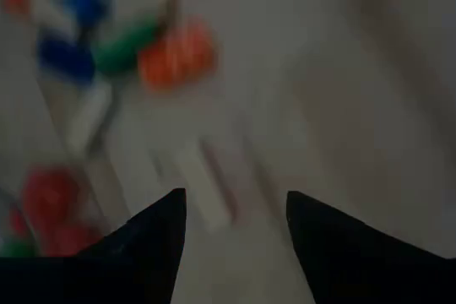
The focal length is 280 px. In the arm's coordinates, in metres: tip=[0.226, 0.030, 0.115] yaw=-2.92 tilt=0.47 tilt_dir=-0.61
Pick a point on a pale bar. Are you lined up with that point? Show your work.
Pale bar: pixel (211, 190)
Spot straight below the gripper: (275, 173)
Offset right in the image: about -0.056 m
Offset up in the image: about -0.017 m
Image right, in the arm's axes = (cos(yaw), sin(yaw)) = (cos(-2.92), sin(-2.92)) = (-0.976, -0.220)
Image up, in the arm's axes = (-sin(yaw), cos(yaw)) = (0.220, -0.976)
Move = offset right * image right + offset up * image up = -0.056 * (-0.976, -0.220) + (-0.017) * (0.220, -0.976) = (0.051, 0.029) m
Target = tip + move = (0.226, 0.030) + (0.051, 0.029) = (0.277, 0.059) m
Distance to move = sqrt(0.051^2 + 0.029^2) = 0.059 m
Lined up (within 0.02 m)? 0.059 >= 0.02, so no
